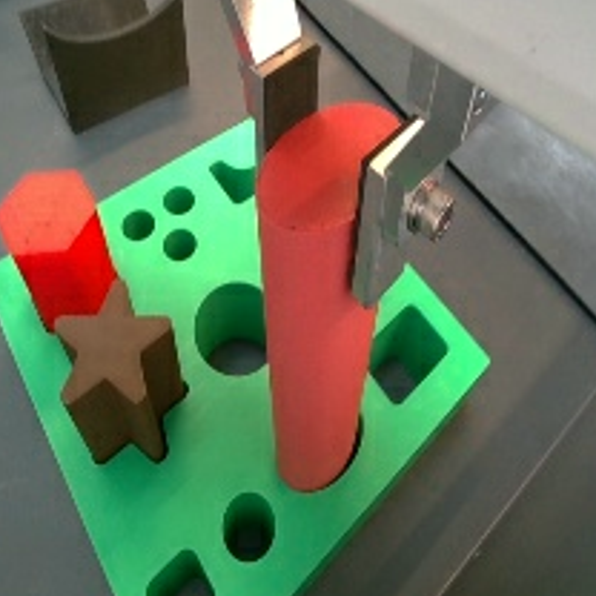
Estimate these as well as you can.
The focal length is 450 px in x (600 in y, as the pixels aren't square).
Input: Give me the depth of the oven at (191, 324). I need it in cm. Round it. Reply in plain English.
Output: I can't answer that: there isn't an oven in the photo.
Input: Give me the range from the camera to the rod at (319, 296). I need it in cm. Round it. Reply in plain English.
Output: The estimated depth of the rod at (319, 296) from the camera is 14 centimeters.
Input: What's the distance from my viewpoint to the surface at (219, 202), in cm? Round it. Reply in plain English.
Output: By my estimate, the surface at (219, 202) is 32 centimeters from the camera.
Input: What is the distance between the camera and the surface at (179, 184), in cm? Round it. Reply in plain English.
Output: The surface at (179, 184) sits 33 centimeters from the camera.
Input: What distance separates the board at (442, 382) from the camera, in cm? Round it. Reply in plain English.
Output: From where the picture was taken, the board at (442, 382) is about 27 centimeters away.
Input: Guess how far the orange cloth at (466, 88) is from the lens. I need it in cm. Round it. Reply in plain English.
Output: This photo doesn't show any orange cloth.
